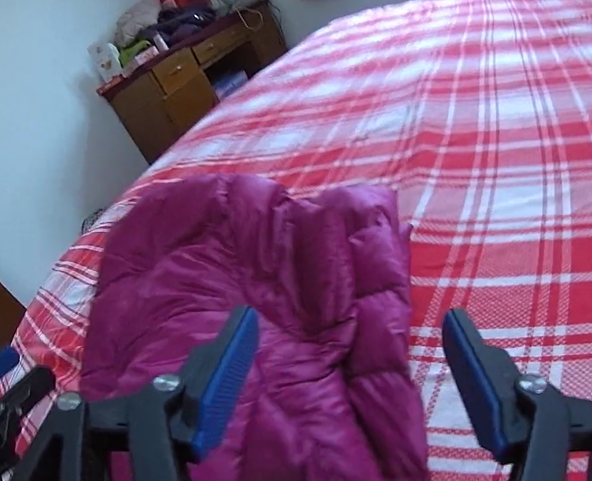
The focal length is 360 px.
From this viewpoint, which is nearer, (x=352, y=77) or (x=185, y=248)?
(x=185, y=248)

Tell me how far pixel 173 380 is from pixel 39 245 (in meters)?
2.181

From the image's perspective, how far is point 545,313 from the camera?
181 millimetres

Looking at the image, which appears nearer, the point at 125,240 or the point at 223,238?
the point at 223,238

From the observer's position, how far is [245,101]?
0.776 metres

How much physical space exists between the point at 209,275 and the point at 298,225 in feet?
0.210

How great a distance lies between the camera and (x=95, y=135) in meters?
1.889

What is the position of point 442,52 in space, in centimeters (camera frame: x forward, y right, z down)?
(54.6, 25.8, -34.1)

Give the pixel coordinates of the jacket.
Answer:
[263, 302]

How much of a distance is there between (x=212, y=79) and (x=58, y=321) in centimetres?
193.8

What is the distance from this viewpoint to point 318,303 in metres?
0.183

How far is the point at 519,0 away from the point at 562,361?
3.460ft

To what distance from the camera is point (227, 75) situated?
2.087m

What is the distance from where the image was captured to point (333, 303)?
179 millimetres

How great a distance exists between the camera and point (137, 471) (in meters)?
0.052

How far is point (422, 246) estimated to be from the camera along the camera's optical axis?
265 mm

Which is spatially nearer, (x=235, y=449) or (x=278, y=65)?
(x=235, y=449)

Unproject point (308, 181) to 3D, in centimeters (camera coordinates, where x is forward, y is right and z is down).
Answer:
(40.5, 1.3, -6.6)
